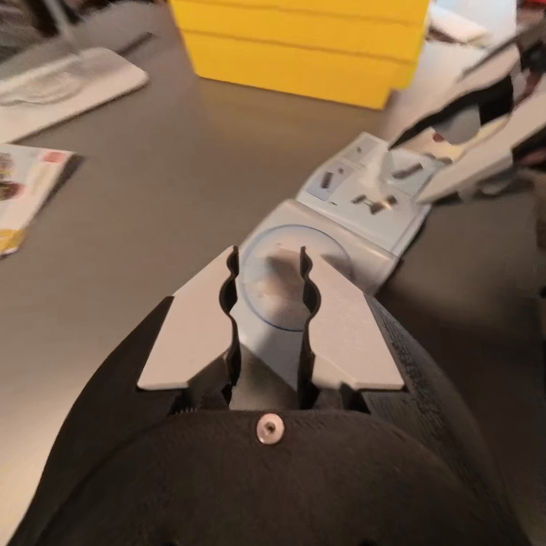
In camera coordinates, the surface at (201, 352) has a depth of 0.07 m.
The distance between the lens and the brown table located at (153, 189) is 0.24 m.
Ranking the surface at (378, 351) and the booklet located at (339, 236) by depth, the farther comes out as the booklet located at (339, 236).
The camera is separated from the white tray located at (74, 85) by 0.32 m.
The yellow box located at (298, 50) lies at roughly 0.26 m from the camera.
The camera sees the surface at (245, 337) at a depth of 0.17 m.
